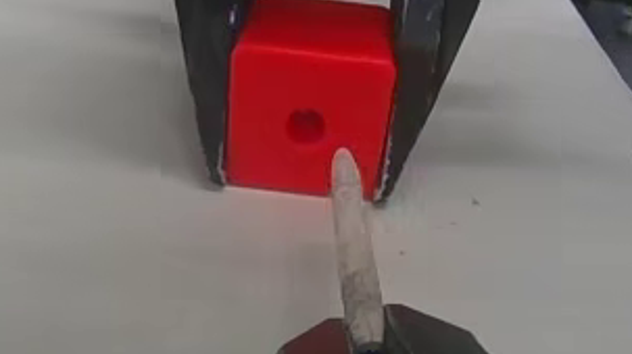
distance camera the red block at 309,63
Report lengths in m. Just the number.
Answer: 0.145
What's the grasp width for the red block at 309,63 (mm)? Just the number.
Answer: 29
